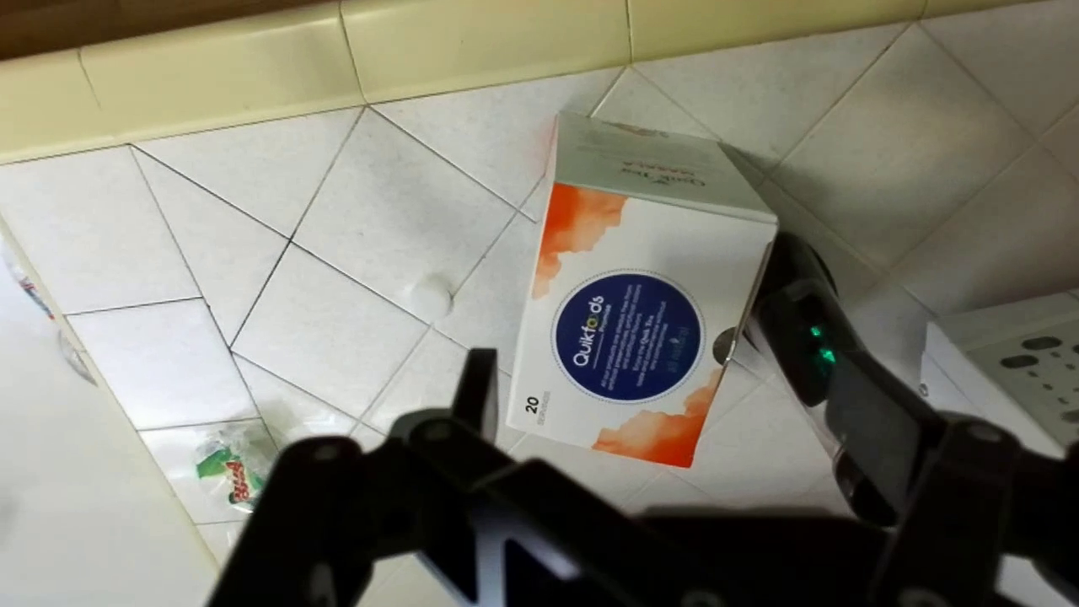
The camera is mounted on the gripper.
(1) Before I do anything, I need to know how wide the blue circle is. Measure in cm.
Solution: 6.6
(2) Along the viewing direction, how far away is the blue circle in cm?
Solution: 27.4
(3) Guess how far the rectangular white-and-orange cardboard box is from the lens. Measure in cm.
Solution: 25.7
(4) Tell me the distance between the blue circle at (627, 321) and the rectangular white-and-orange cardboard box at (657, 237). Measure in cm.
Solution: 4.1
